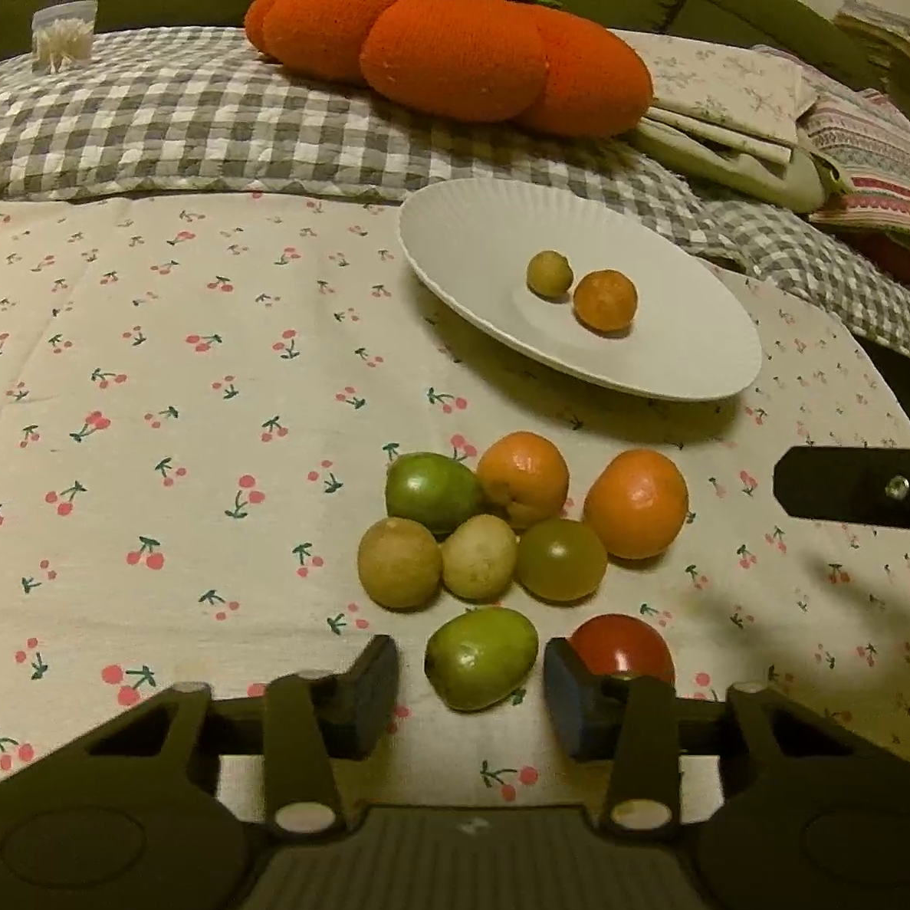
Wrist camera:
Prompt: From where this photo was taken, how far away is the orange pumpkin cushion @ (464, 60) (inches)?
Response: 11.5 inches

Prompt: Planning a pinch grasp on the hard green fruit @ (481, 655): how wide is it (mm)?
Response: 33 millimeters

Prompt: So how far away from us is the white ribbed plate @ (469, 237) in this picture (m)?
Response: 0.308 meters

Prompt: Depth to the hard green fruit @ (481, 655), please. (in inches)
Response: 5.9 inches

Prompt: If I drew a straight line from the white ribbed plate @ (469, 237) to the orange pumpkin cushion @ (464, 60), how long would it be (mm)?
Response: 141 millimeters

